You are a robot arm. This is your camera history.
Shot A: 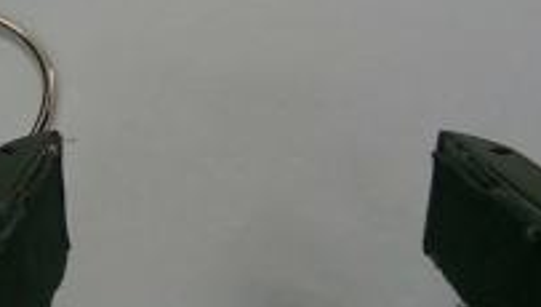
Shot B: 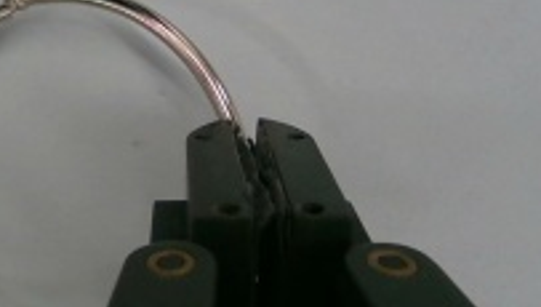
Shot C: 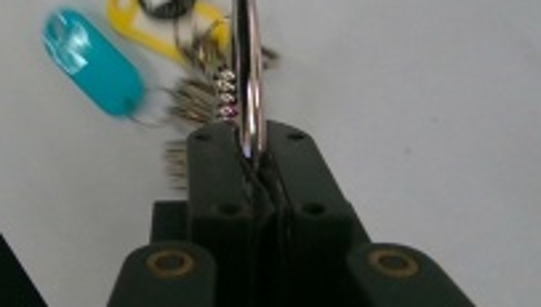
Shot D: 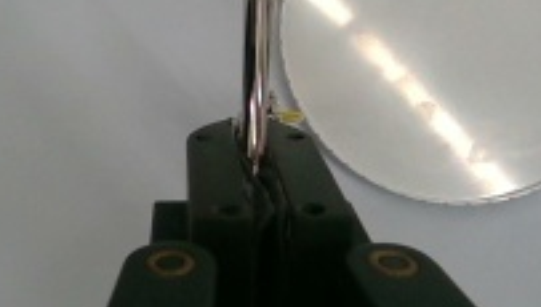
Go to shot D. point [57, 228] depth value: 304 mm.
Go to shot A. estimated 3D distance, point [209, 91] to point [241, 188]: 35 mm.
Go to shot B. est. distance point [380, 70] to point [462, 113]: 21 mm.
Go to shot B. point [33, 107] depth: 133 mm.
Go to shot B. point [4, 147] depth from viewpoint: 134 mm.
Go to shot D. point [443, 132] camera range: 290 mm.
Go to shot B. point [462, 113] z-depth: 138 mm.
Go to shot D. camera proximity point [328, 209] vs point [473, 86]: Point [328, 209].
